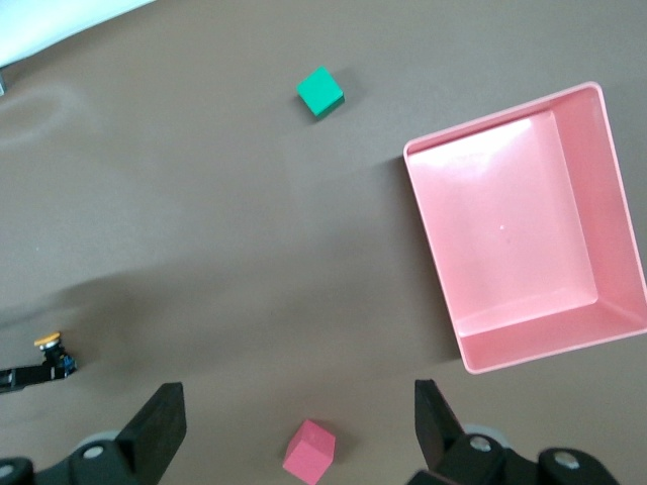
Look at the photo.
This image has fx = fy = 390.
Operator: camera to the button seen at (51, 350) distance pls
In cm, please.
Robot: 66.4 cm or so.
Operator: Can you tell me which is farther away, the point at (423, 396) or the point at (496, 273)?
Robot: It would be the point at (496, 273).
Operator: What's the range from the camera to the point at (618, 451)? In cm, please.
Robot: 62.2 cm or so.
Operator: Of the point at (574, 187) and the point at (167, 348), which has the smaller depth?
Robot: The point at (574, 187) is in front.
